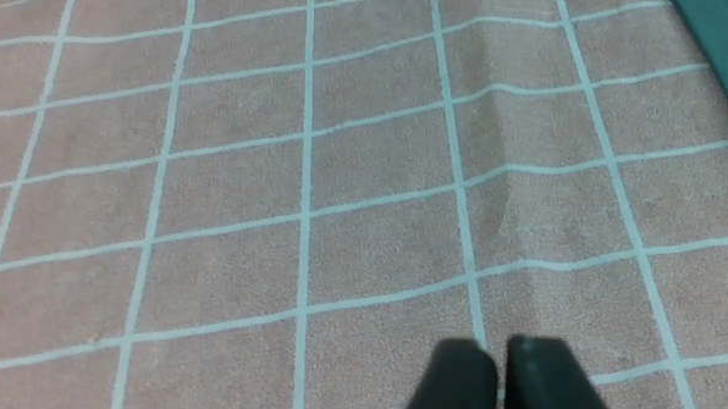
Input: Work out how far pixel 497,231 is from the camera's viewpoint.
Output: 0.320 meters from the camera.
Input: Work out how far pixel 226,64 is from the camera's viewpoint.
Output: 0.411 meters from the camera.
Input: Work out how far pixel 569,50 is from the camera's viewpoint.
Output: 0.376 meters from the camera.
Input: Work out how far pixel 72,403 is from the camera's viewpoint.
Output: 0.307 meters from the camera.
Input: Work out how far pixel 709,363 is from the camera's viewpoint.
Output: 0.273 meters from the camera.
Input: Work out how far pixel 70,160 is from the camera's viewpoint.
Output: 0.386 meters from the camera.
